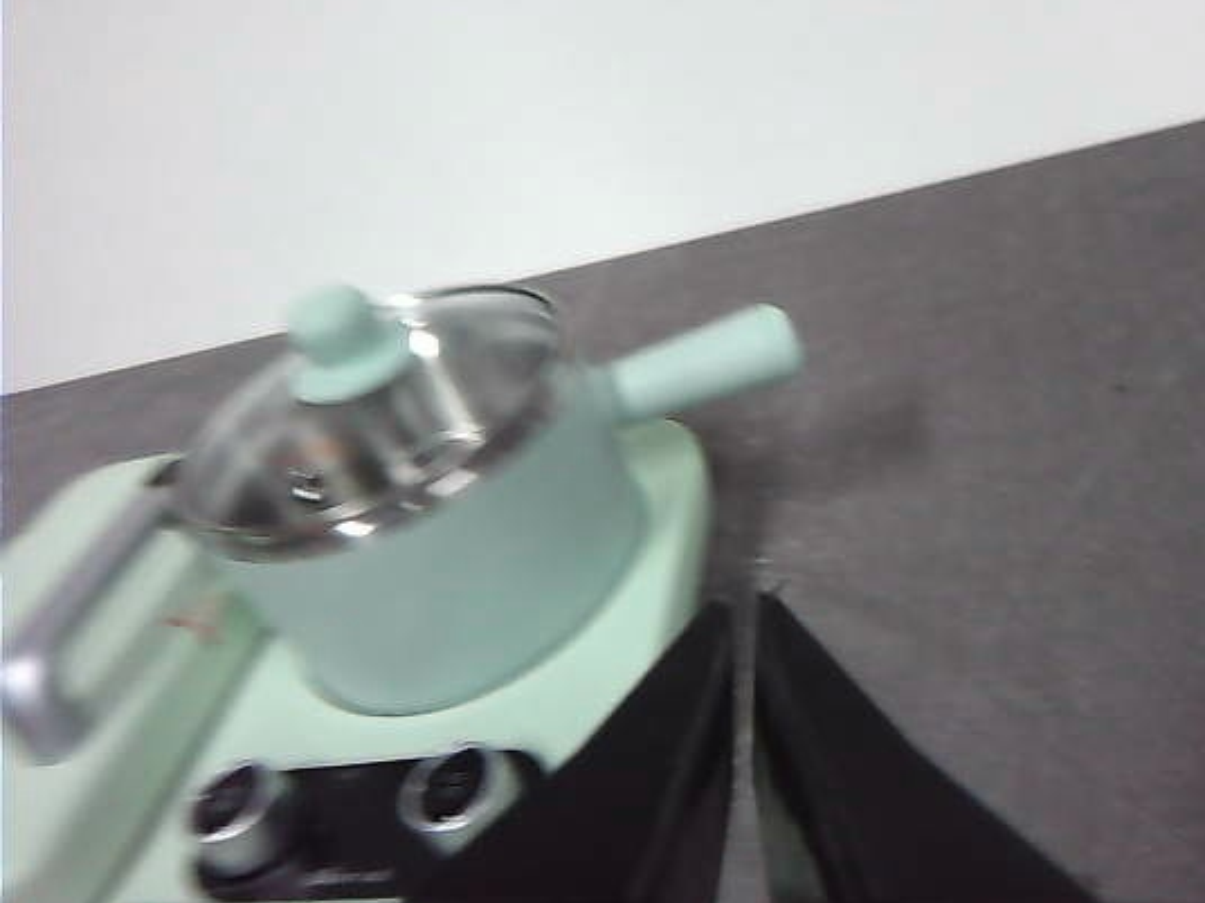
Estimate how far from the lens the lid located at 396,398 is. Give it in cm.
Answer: The depth is 37.5 cm.
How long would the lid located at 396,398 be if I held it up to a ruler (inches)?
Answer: It's about 5.9 in long.
